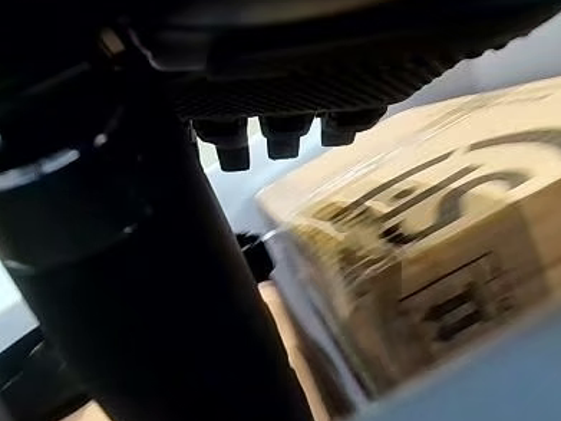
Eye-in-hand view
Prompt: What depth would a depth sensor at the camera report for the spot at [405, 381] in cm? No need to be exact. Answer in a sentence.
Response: The spot at [405, 381] lies at roughly 13 cm from the camera.

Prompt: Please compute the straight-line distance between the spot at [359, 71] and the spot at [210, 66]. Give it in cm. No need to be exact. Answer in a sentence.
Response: The estimated distance from the spot at [210, 66] to the spot at [359, 71] is 2 cm.

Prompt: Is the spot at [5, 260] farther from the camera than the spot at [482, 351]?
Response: No

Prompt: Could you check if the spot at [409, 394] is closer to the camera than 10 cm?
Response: Yes

